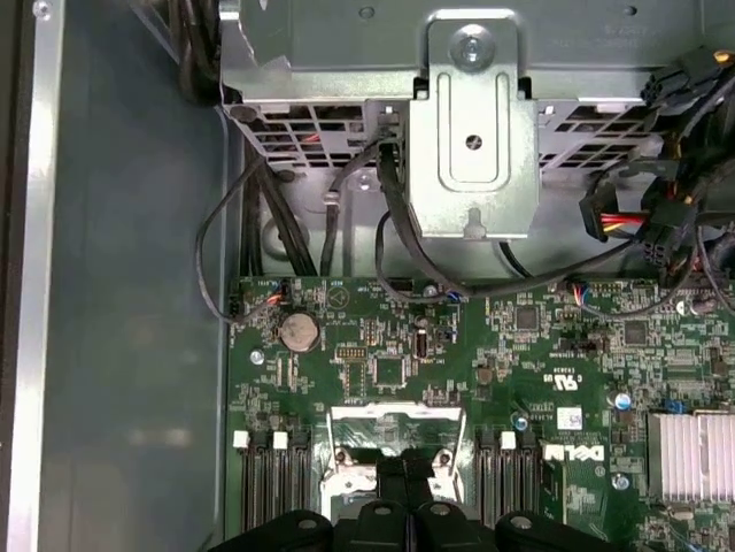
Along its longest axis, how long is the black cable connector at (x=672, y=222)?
0.9 in
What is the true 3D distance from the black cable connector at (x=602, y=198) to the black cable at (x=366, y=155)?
4.4 in
